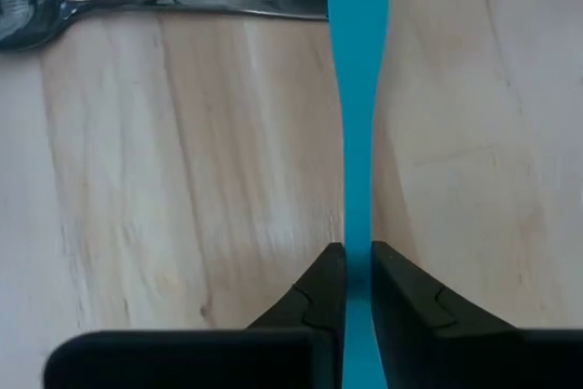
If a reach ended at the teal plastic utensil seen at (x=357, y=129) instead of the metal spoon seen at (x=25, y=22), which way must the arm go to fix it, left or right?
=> left
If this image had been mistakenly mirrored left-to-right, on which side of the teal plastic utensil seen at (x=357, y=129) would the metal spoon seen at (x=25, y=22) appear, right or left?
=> right
